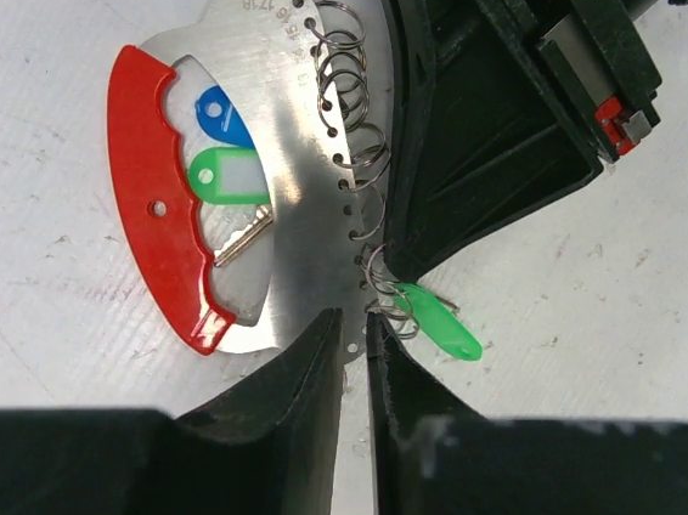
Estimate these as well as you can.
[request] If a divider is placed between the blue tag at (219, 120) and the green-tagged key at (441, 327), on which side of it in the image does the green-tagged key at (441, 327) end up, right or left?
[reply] right
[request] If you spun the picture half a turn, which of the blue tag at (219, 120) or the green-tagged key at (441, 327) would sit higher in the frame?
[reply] the green-tagged key
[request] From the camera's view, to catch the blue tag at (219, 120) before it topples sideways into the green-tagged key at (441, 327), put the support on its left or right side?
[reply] right
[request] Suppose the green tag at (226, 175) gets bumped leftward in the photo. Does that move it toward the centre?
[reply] no
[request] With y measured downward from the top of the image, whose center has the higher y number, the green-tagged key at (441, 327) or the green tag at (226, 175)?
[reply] the green-tagged key
